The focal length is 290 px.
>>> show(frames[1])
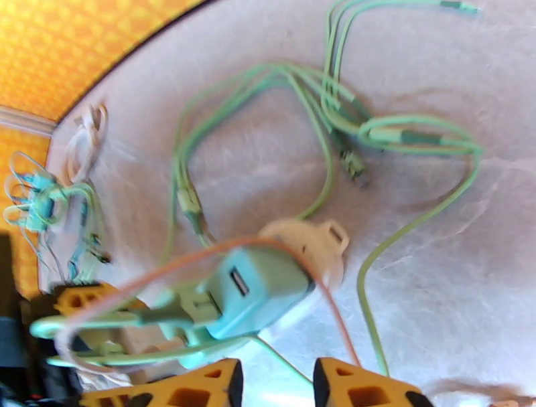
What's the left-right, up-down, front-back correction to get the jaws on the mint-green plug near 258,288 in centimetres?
1.0 to the left, 1.4 up, 2.3 forward
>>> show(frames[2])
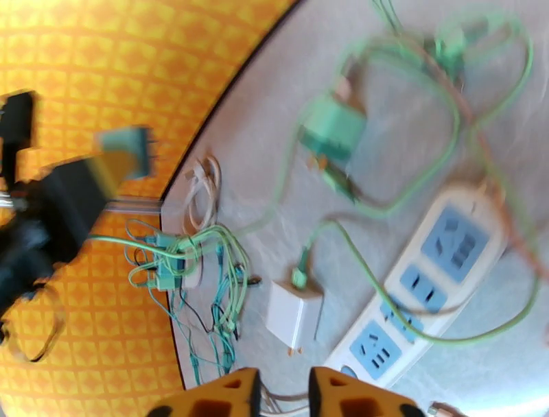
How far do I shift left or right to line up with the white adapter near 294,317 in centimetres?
0.6 to the right
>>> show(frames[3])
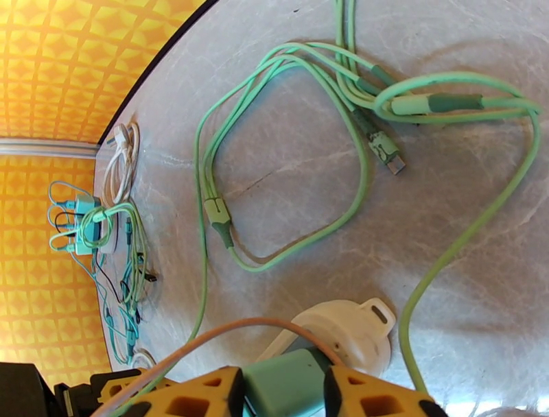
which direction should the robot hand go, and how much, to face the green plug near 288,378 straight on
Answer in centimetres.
0.1 to the left, 0.7 down
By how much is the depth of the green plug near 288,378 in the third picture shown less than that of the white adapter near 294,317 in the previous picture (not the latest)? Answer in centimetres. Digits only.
15.3
